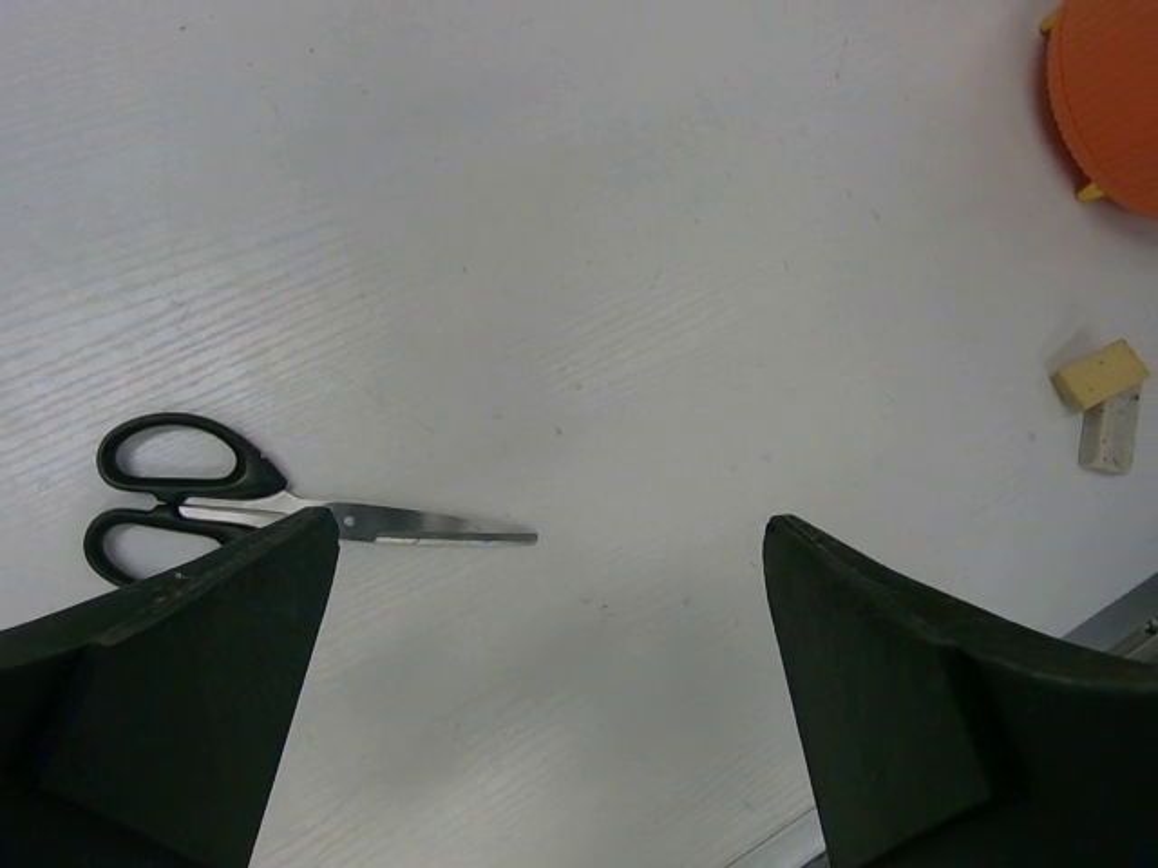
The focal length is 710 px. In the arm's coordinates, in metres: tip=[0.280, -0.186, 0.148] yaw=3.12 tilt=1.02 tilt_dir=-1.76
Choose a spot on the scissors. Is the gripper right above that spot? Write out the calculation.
Scissors: pixel (227, 507)
Where the gripper would land: (473, 525)
Offset right in the image ~ -0.088 m
Offset up in the image ~ 0.006 m
Image right, in the arm's axes = (cos(yaw), sin(yaw)) = (cos(3.12), sin(3.12)) = (-1.000, 0.022)
Image up, in the arm's axes = (-sin(yaw), cos(yaw)) = (-0.022, -1.000)
Move = offset right * image right + offset up * image up = -0.088 * (-1.000, 0.022) + 0.006 * (-0.022, -1.000) = (0.088, -0.008) m
New position = tip + move = (0.280, -0.186) + (0.088, -0.008) = (0.368, -0.194) m
Distance to move = sqrt(0.088**2 + (-0.008)**2) = 0.088 m
Lined up (within 0.02 m)? 0.088 >= 0.02, so no
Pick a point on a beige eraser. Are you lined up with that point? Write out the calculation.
Beige eraser: pixel (1108, 371)
Where the gripper would land: (473, 525)
Offset right in the image ~ 0.292 m
Offset up in the image ~ 0.071 m
Image right, in the arm's axes = (cos(yaw), sin(yaw)) = (cos(3.12), sin(3.12)) = (-1.000, 0.022)
Image up, in the arm's axes = (-sin(yaw), cos(yaw)) = (-0.022, -1.000)
Move = offset right * image right + offset up * image up = 0.292 * (-1.000, 0.022) + 0.071 * (-0.022, -1.000) = (-0.294, -0.065) m
New position = tip + move = (0.280, -0.186) + (-0.294, -0.065) = (-0.014, -0.251) m
Distance to move = sqrt((-0.294)**2 + (-0.065)**2) = 0.301 m
Lined up (within 0.02 m)? 0.301 >= 0.02, so no
